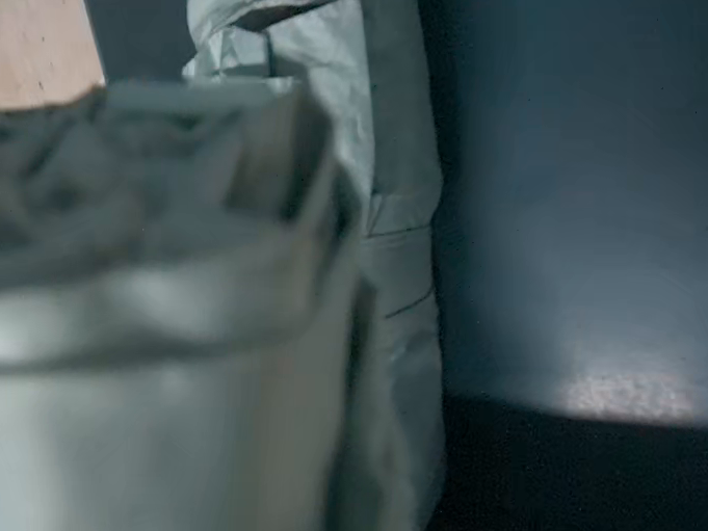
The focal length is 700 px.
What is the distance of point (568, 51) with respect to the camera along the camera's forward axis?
0.191m

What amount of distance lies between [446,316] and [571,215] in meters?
0.045

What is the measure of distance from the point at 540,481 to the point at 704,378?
0.166ft

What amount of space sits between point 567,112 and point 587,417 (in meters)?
0.073

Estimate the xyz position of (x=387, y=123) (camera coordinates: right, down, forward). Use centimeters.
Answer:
(0.5, -3.2, 18.2)

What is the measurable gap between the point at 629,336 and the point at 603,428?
0.024 meters

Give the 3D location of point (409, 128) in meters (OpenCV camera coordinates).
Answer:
(0.011, -0.031, 0.188)

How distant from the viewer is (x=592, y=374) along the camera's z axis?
20.4 centimetres

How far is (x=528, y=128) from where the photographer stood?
0.656ft

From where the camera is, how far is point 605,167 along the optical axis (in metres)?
0.192

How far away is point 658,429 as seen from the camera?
19.7 centimetres

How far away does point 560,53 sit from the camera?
0.192m

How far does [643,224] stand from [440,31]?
0.226ft

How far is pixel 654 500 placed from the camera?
0.200 meters

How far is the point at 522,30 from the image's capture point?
0.196 metres

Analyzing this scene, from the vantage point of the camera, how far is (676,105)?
18.1 centimetres

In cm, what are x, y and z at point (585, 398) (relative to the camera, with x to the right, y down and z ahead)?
(5.6, 3.3, 20.6)
